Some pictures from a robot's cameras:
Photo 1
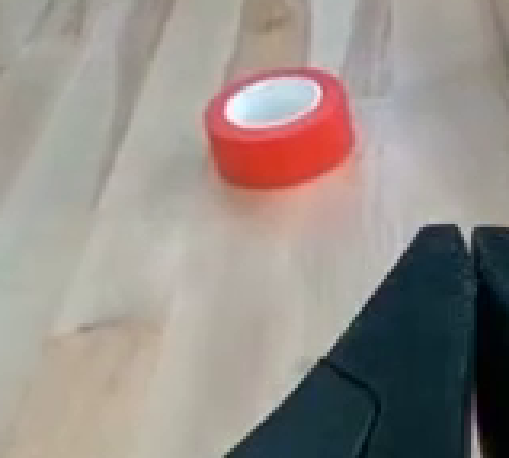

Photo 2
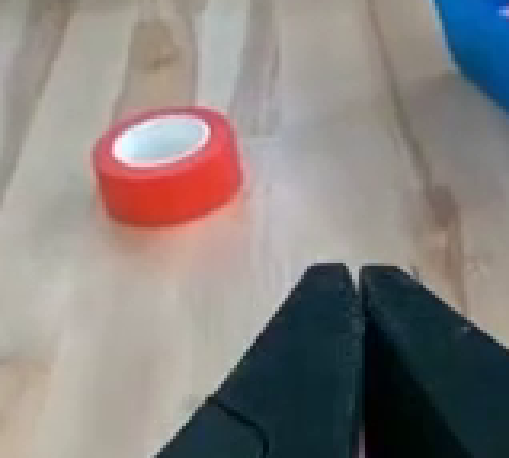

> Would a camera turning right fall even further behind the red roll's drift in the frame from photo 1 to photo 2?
yes
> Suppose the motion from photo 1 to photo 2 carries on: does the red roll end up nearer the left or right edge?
left
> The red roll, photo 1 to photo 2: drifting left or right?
left
